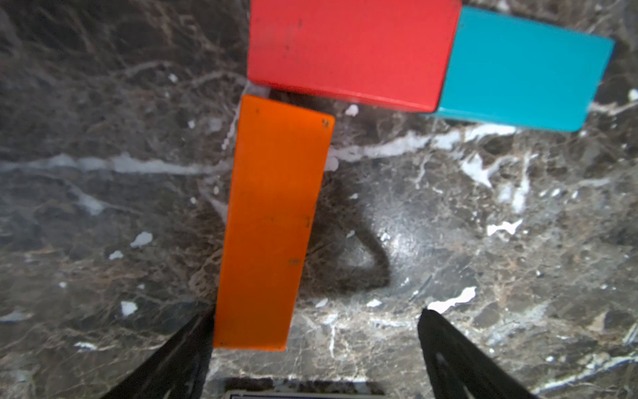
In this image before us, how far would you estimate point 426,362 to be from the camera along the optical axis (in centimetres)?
9.0

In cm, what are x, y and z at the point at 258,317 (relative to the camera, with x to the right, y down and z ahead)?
(-2.1, 4.5, 8.6)

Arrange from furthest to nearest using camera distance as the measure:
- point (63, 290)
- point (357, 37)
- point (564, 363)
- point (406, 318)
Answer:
point (564, 363) > point (406, 318) > point (63, 290) > point (357, 37)

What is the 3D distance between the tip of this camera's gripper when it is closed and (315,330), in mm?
19

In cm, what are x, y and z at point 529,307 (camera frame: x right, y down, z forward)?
(12.3, 6.1, 12.7)

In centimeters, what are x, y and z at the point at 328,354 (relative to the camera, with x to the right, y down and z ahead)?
(0.8, 7.8, 11.5)

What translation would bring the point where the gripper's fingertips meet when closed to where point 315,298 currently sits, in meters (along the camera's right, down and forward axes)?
(0.001, -0.005, 0.009)

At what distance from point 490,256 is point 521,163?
44mm

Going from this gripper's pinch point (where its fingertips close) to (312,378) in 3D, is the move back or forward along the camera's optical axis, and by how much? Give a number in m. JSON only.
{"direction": "forward", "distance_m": 0.023}

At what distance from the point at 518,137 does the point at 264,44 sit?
11.0cm

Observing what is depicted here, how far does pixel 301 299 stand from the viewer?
0.340ft

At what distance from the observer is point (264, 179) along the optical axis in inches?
2.83

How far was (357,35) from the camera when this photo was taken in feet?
0.210

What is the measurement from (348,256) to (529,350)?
139 mm

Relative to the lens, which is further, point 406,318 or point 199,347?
point 406,318

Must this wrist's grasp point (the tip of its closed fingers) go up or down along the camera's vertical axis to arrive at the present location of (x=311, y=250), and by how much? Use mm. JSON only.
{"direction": "up", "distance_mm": 27}

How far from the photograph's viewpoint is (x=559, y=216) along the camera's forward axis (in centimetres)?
11.2

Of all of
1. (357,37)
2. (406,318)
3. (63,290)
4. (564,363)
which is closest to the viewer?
(357,37)

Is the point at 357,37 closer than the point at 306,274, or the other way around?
the point at 357,37

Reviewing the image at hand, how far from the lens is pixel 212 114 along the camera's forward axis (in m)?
0.078

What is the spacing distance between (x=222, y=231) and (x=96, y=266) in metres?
0.049

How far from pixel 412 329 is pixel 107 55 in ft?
0.546

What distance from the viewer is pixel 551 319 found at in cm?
13.3

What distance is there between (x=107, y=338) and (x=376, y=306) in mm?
120

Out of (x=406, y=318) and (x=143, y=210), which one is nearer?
(x=143, y=210)

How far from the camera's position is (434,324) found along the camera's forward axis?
84 mm

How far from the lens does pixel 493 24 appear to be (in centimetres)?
6.8
